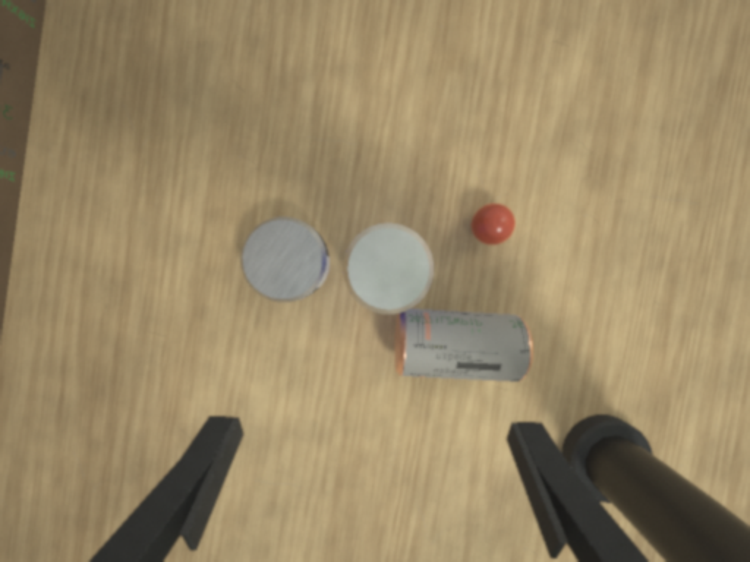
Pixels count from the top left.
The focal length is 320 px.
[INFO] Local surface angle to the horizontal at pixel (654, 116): 0 deg
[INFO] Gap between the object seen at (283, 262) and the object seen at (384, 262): 1 inch
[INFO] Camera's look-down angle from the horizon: 88 deg
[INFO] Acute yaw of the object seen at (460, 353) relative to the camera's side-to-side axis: 3 deg
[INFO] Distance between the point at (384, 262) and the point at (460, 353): 5 inches
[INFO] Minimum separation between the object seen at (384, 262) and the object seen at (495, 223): 3 inches
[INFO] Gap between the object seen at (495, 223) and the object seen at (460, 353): 3 inches
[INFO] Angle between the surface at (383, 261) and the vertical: 90 deg
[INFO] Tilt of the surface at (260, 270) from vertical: 90 deg
